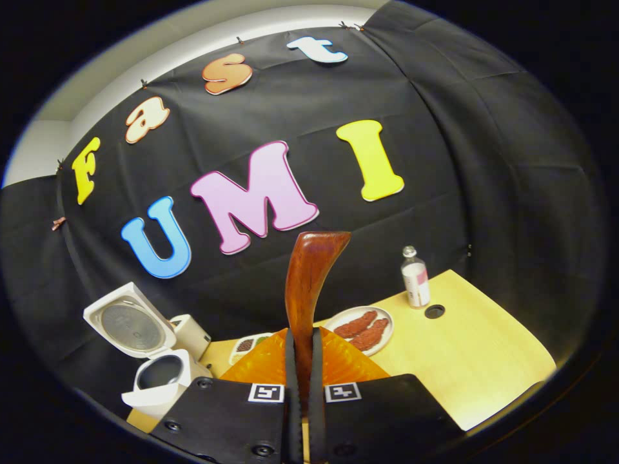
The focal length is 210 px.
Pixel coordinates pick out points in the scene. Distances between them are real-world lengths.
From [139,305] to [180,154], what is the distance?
556mm

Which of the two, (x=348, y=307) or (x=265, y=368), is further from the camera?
(x=348, y=307)

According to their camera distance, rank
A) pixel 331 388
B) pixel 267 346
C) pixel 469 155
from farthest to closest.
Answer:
pixel 469 155, pixel 267 346, pixel 331 388

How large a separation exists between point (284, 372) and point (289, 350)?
23 millimetres

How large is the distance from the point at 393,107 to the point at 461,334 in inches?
31.93

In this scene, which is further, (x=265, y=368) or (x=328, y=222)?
(x=328, y=222)

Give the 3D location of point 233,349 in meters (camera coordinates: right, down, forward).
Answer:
(-0.242, 0.430, 0.536)

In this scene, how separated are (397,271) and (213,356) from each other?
2.422ft

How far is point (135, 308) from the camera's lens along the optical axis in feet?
1.091

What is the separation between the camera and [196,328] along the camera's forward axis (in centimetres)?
60.7

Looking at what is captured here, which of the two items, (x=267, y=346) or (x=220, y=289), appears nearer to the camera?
(x=267, y=346)

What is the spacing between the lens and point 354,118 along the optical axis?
0.584 m

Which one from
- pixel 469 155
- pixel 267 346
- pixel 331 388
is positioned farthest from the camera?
pixel 469 155

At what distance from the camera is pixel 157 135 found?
0.538 m

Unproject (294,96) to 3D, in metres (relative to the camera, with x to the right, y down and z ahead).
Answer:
(-0.044, -0.524, 0.561)

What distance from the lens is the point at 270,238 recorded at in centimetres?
65.0

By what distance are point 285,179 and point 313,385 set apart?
23.90 inches

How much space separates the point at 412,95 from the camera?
1.874 feet

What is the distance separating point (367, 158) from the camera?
1.993ft

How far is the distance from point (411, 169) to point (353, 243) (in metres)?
0.353

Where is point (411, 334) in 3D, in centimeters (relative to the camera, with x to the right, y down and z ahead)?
(23.9, 26.8, 38.4)

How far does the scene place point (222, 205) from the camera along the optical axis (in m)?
0.619

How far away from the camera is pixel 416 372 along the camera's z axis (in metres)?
0.273
